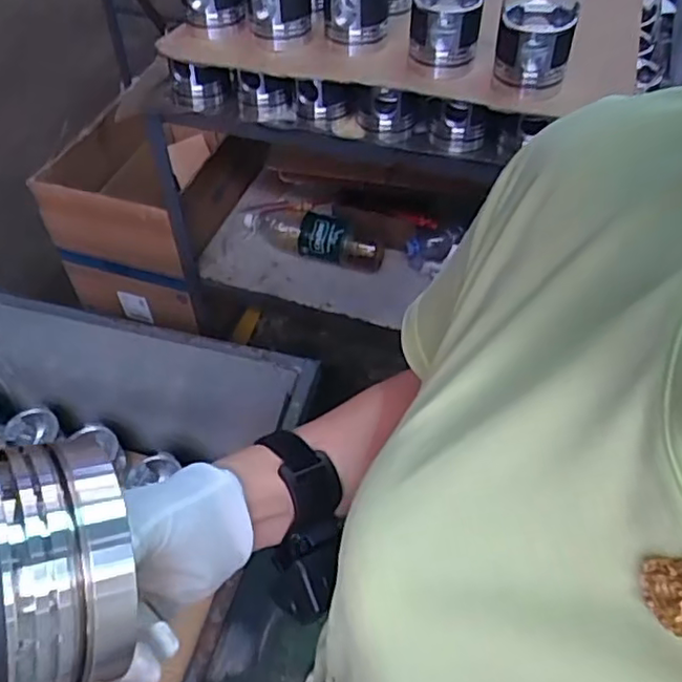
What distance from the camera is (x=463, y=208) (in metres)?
1.498

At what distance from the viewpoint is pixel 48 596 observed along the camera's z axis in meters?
0.244

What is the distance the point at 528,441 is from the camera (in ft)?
0.741

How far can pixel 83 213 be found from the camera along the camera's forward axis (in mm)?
1411

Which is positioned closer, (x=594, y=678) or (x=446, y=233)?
(x=594, y=678)

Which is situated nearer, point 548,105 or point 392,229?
point 548,105

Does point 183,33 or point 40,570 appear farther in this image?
point 183,33

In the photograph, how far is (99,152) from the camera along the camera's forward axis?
4.842 feet

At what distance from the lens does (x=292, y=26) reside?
0.981 m

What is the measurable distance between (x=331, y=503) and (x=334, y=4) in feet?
2.643

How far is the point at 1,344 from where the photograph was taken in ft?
3.685

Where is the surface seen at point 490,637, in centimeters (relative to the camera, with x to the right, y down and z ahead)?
(5.0, 9.9, 22.2)

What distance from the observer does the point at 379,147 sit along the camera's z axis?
1.047 meters

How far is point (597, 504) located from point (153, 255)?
1340 mm

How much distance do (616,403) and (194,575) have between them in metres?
0.227

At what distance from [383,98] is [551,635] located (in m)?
0.949

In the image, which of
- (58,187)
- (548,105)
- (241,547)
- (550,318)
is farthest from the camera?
(58,187)

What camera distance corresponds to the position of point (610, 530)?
203mm

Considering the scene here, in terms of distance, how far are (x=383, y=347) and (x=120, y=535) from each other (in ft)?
5.027

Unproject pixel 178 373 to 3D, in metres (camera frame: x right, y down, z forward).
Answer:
(-0.263, 0.052, 1.058)

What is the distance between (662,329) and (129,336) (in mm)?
882

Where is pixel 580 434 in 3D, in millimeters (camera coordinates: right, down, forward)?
(78, 30, 215)

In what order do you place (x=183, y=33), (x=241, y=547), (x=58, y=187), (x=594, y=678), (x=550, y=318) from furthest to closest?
1. (x=58, y=187)
2. (x=183, y=33)
3. (x=241, y=547)
4. (x=550, y=318)
5. (x=594, y=678)
